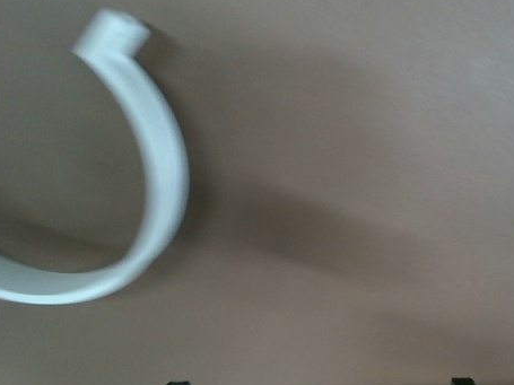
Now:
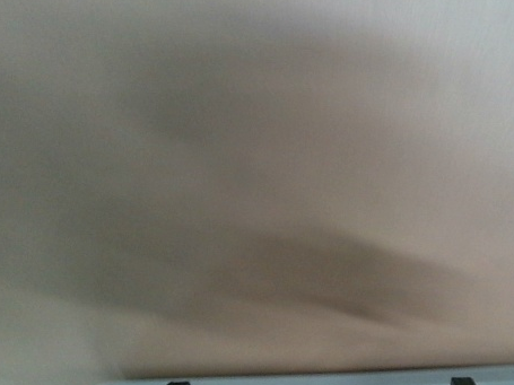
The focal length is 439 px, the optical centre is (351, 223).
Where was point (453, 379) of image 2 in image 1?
on the gripper
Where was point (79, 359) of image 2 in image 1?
out of view
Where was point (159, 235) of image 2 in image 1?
out of view
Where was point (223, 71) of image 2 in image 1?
out of view
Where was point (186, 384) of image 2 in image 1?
on the gripper
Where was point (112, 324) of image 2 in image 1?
out of view
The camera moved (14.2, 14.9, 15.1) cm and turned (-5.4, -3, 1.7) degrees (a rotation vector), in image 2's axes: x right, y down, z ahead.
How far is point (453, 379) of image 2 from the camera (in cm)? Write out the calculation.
Same point in image 1: it moves with the camera, so can't triangulate
Depth by eye ≈ 14.4 cm
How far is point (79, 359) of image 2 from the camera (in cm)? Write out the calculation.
Same point in image 1: out of view, so can't triangulate
Depth by eye ≈ 23.9 cm
